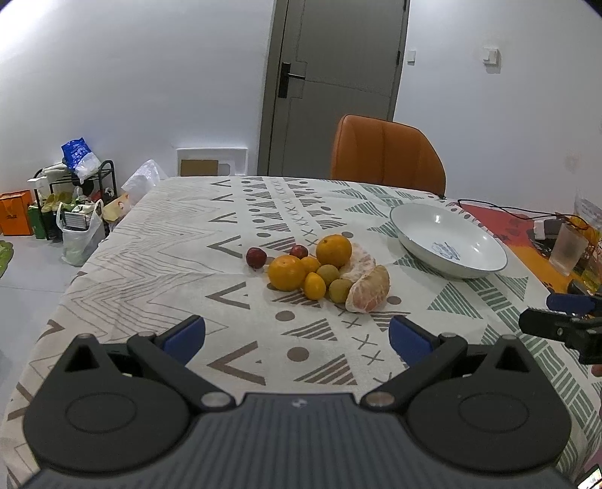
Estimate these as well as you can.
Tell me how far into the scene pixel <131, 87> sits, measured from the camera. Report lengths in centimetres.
Around 128.6 centimetres.

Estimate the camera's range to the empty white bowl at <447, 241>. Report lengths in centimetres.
Around 43.5 centimetres.

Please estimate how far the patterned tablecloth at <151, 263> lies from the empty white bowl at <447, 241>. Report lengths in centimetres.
Around 45.3 centimetres.

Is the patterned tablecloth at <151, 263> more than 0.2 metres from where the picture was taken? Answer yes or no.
Yes.

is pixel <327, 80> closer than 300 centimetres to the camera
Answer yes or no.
Yes.

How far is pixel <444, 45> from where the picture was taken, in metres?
Around 1.067 metres.

